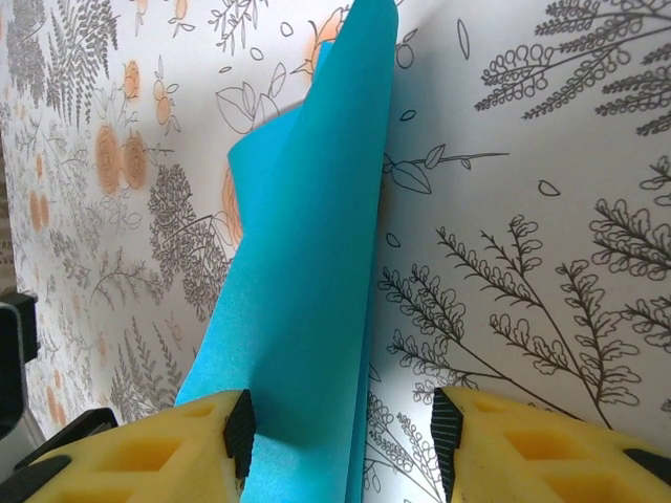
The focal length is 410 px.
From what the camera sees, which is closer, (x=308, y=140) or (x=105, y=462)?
(x=105, y=462)

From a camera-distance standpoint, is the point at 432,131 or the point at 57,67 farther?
the point at 57,67

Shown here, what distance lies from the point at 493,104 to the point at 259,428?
0.09 metres

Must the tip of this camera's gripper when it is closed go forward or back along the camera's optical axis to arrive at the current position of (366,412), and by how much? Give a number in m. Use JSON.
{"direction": "forward", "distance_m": 0.020}

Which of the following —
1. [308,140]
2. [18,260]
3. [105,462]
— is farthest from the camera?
[18,260]

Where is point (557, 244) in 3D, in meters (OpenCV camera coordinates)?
(0.041, -0.001, 0.077)

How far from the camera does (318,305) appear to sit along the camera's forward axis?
0.09 m

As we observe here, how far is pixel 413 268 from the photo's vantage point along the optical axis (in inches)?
3.90

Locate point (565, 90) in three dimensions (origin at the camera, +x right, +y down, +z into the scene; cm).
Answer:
(4.1, -2.9, 7.3)

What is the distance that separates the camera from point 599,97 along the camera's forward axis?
6.9cm

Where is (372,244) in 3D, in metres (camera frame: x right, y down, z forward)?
(0.008, -0.001, 0.091)

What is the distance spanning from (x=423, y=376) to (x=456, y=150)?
0.05 meters

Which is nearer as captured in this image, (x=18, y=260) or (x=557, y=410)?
(x=557, y=410)

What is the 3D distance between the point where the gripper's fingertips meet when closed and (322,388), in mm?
7

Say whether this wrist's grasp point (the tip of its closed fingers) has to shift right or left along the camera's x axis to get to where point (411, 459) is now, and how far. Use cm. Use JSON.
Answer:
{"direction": "right", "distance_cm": 1.8}

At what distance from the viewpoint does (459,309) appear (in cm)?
9.2

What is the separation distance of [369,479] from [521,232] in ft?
0.27

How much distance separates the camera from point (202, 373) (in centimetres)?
9.8

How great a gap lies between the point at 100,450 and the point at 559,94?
3.89 inches

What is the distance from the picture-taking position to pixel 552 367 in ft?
0.26

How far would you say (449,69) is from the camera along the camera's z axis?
0.09 m

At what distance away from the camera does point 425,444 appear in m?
0.10

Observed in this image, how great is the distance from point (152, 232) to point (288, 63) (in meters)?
0.12

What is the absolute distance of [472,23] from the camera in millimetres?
83

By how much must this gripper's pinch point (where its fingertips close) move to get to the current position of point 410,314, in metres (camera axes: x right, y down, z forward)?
(0.017, -0.020, 0.008)

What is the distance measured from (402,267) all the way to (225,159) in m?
0.08

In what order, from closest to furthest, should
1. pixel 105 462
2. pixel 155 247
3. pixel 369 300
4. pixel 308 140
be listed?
1. pixel 105 462
2. pixel 308 140
3. pixel 369 300
4. pixel 155 247
